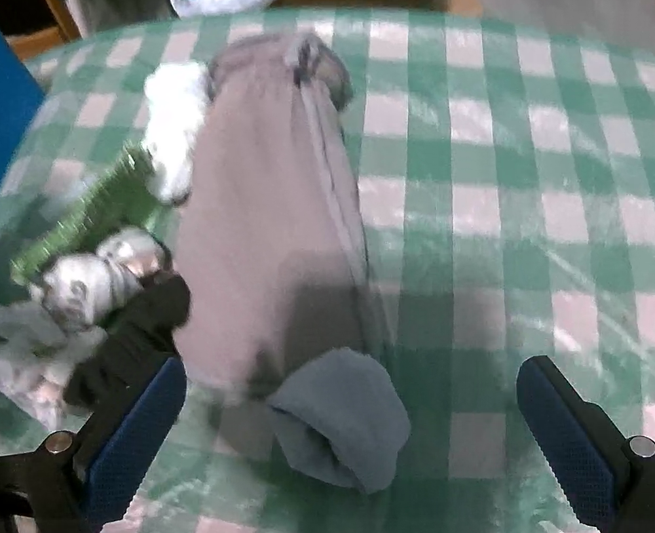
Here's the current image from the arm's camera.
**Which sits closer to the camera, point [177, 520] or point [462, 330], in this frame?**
Point [177, 520]

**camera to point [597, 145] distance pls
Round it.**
23 centimetres

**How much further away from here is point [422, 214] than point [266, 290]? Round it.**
4 centimetres

